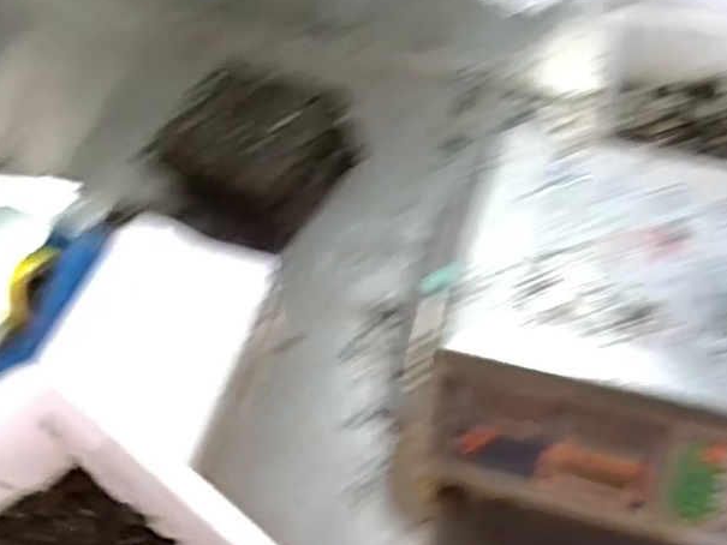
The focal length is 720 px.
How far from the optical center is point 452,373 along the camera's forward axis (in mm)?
565

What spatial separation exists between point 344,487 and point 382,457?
55mm

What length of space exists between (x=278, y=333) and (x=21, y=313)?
26.8 cm

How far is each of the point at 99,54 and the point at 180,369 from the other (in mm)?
750

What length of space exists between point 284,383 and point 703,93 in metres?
0.671

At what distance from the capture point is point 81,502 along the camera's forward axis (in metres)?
0.498

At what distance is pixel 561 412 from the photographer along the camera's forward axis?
0.545 metres

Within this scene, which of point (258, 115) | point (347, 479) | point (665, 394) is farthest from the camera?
point (258, 115)

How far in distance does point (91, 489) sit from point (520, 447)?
0.309m

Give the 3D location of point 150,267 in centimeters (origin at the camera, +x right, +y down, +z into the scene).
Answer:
(-23.4, -0.5, 84.4)

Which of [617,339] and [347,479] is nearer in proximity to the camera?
[617,339]

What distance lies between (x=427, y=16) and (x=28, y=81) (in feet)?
2.194

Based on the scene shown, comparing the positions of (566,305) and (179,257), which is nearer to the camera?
(566,305)

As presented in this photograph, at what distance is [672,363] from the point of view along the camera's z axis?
522mm

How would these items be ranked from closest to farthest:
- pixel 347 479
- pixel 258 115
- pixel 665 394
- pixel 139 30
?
1. pixel 665 394
2. pixel 347 479
3. pixel 258 115
4. pixel 139 30

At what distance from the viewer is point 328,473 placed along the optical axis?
2.663ft

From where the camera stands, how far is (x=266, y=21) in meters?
1.291

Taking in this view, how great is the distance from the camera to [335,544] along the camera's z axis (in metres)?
0.783

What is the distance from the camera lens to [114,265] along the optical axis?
0.836 metres

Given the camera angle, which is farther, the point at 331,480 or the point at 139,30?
the point at 139,30

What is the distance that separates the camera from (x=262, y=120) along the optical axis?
2.976ft

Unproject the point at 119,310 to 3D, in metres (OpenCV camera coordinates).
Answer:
(-0.259, 0.041, 0.818)

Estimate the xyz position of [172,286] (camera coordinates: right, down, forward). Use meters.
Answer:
(-0.210, 0.016, 0.840)
